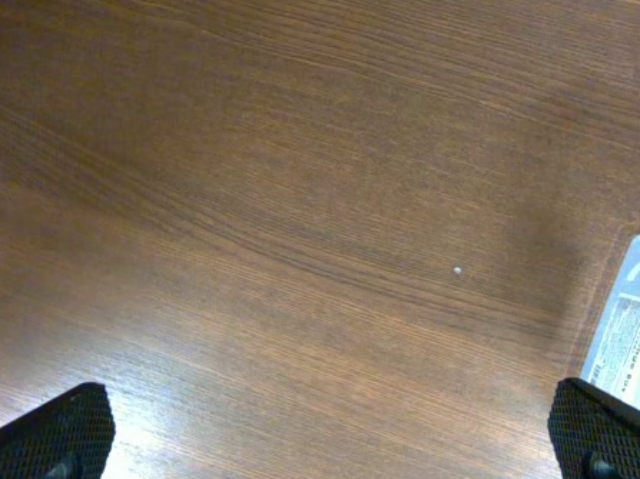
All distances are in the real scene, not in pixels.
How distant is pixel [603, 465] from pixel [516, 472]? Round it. 33 cm
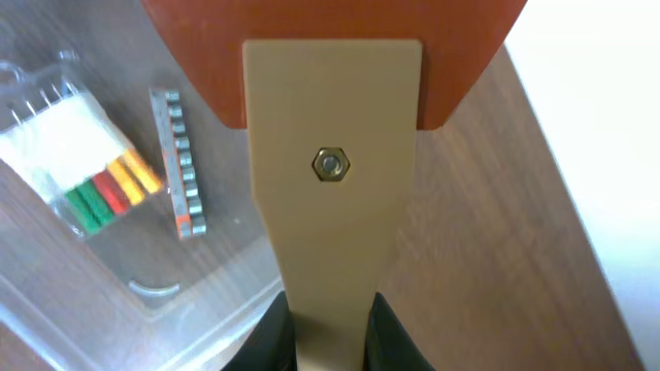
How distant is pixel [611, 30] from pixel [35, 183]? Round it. 49 cm
